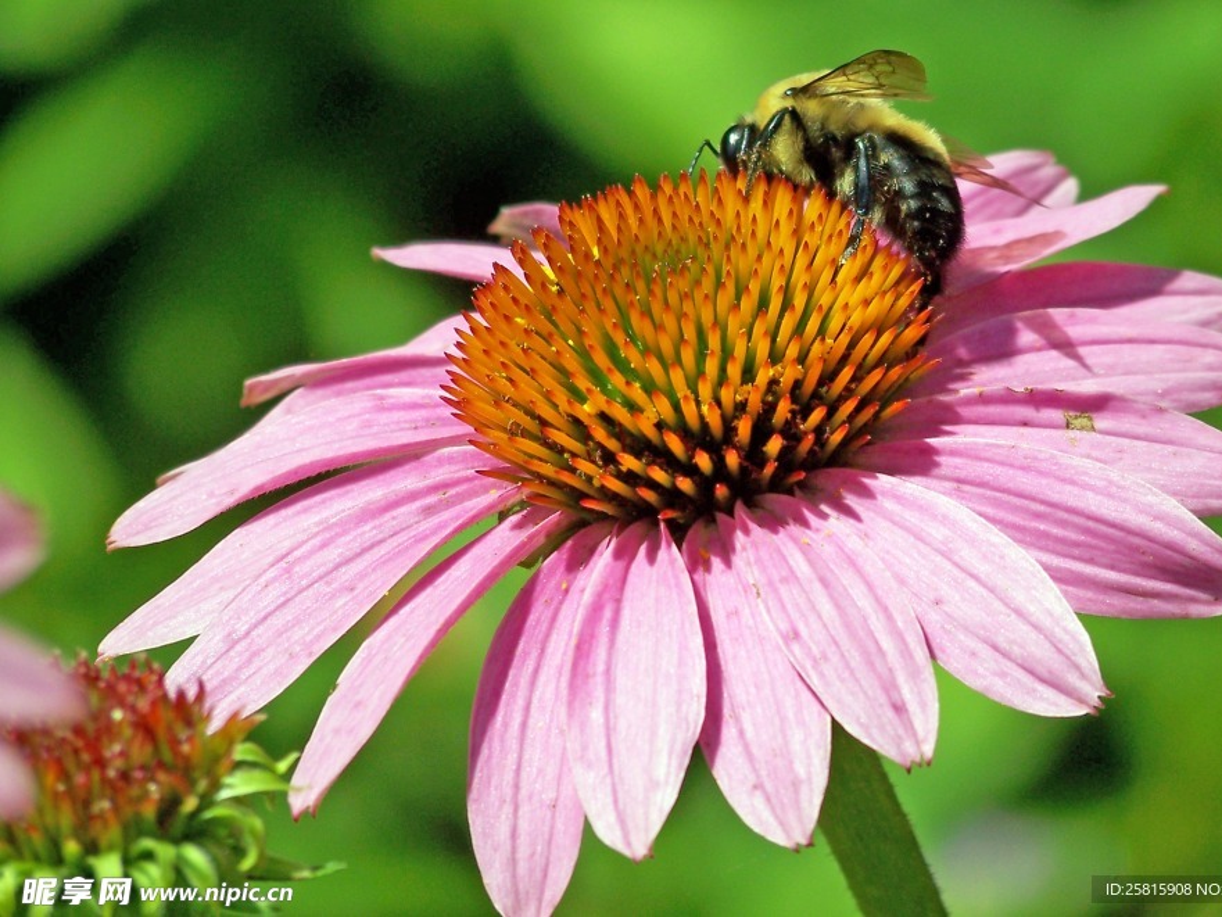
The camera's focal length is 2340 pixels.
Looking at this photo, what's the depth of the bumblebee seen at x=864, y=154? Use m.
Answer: 0.148 metres
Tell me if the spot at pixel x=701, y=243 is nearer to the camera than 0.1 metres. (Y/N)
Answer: N
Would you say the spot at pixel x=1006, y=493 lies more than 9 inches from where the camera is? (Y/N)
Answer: N
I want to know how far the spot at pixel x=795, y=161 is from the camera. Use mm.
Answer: 153 millimetres
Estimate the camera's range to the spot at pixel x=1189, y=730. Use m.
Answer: 0.197 metres
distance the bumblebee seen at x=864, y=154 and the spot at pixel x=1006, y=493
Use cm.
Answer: 3.0 centimetres
